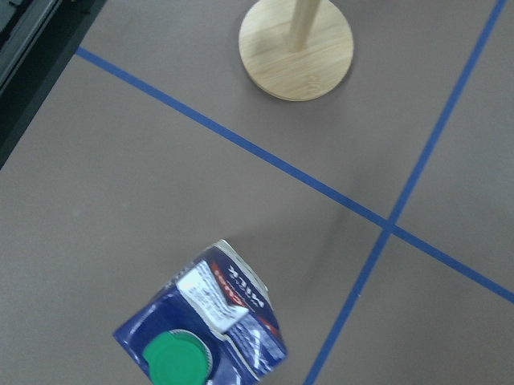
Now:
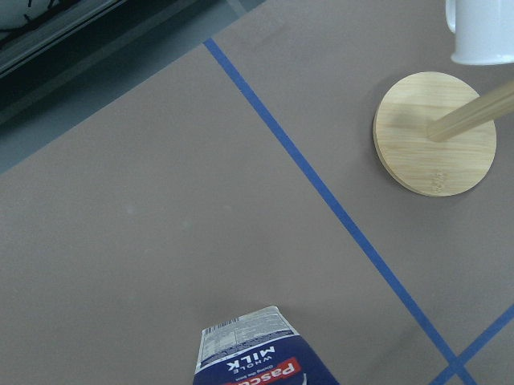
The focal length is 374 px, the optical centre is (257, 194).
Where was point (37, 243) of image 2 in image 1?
[16, 268]
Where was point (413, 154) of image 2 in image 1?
[283, 70]
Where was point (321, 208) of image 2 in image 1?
[228, 146]
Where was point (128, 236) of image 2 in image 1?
[84, 233]
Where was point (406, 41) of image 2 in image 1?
out of view
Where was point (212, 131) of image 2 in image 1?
[113, 122]
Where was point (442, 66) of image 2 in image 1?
out of view
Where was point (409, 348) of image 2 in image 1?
[342, 226]
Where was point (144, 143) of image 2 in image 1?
[63, 156]
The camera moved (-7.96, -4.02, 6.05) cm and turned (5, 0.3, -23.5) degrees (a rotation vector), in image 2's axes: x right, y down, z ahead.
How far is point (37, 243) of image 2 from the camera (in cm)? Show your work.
Match in image 1: (16, 268)
Lens distortion: small
With the camera's turn undone = (16, 268) rotated by (-5, -0.3, 23.5) degrees = (-5, 197)
Shift in y = 197 - 243 = -46 px
Pixels from centre = 197 - 194 = 3 px
Depth = (focal length * move down - pixels from centre * move ahead) / shift = (374 * (-4.02) - 3 * 6.05) / (-46) = (-1503.48 - 18.15) / (-46) = -1521.63 / (-46) = 33.1 cm
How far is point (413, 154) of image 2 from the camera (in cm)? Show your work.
Match in image 1: (283, 70)
Lens distortion: small
With the camera's turn undone = (283, 70) rotated by (-5, -0.3, 23.5) degrees = (320, 124)
Shift in x = 320 - 413 = -93 px
Pixels from centre = 320 - 257 = 63 px
Depth = (focal length * move right - pixels from centre * move ahead) / shift = (374 * (-7.96) - 63 * 6.05) / (-93) = (-2977.04 - 381.15) / (-93) = -3358.19 / (-93) = 36.1 cm
